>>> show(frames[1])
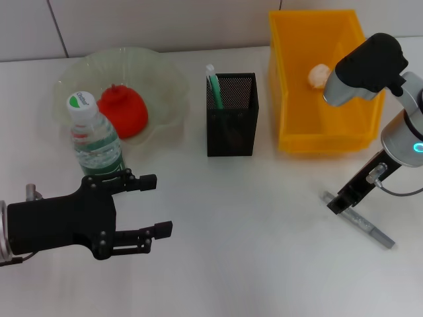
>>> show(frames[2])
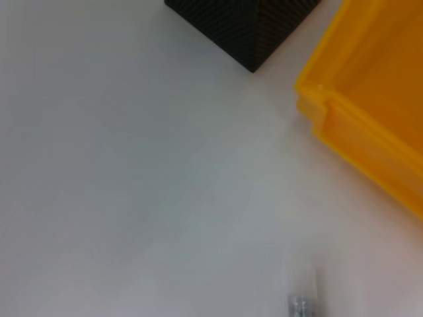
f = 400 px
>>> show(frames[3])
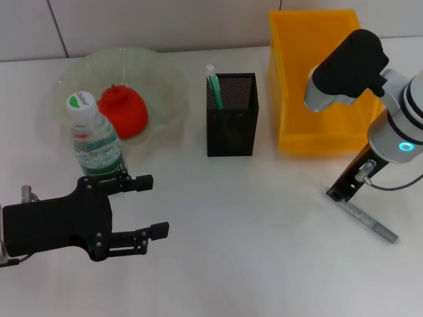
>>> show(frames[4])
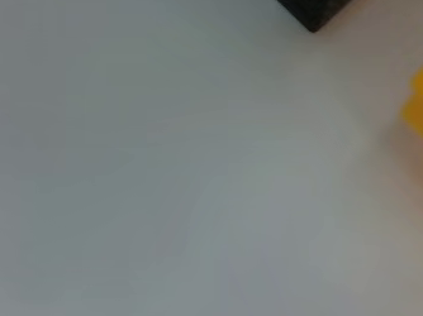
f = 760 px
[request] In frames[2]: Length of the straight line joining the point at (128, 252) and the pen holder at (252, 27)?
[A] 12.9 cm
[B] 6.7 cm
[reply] A
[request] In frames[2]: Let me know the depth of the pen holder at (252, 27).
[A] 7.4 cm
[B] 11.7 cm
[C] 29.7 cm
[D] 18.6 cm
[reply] D
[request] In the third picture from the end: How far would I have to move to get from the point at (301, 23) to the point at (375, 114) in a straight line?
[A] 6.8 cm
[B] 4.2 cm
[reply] A
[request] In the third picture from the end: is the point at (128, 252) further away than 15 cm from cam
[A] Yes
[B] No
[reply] A
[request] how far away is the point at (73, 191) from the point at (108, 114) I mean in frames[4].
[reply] 2.5 cm
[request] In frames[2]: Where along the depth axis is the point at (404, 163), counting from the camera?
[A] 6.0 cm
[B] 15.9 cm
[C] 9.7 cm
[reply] B
